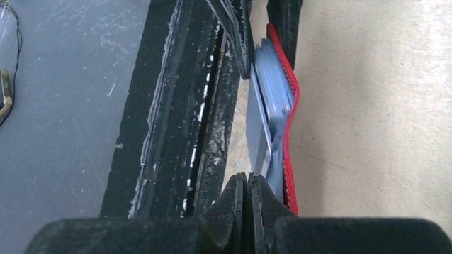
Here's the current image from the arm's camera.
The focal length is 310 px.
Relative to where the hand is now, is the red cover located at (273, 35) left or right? right
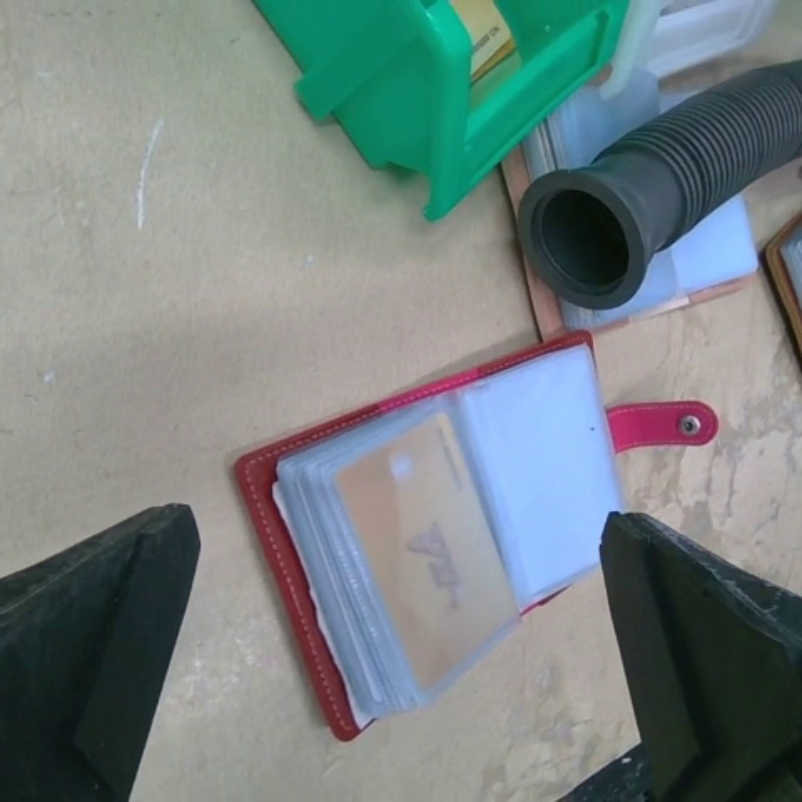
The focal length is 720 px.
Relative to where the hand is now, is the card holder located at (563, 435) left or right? right
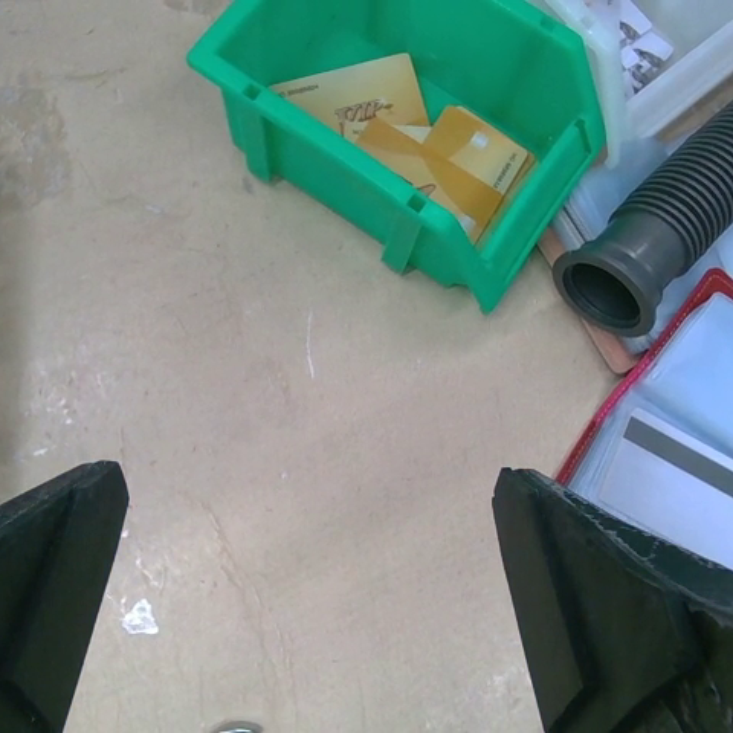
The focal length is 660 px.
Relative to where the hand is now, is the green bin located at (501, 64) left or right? right
